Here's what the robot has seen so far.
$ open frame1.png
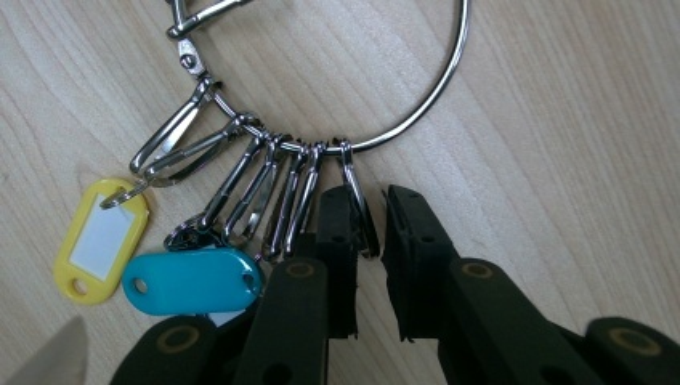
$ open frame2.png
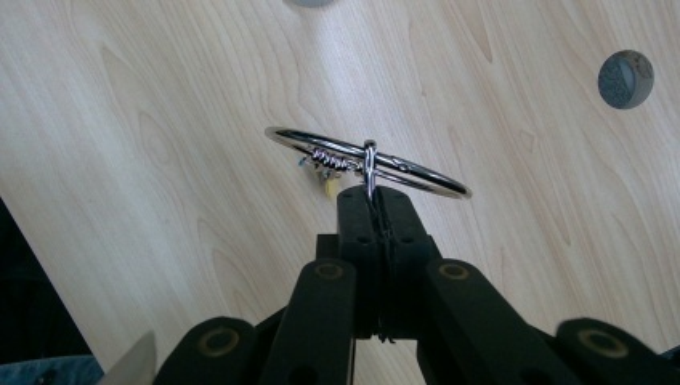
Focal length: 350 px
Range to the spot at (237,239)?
29.0 cm
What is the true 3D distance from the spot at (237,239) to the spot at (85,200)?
12.6 cm
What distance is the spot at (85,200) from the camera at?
28.0 cm
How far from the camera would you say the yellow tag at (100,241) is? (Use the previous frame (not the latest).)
11.3 cm
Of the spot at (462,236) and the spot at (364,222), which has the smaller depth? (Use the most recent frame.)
the spot at (364,222)
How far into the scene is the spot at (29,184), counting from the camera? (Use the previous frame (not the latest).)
11.4 cm
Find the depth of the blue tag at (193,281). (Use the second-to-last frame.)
11.0 cm
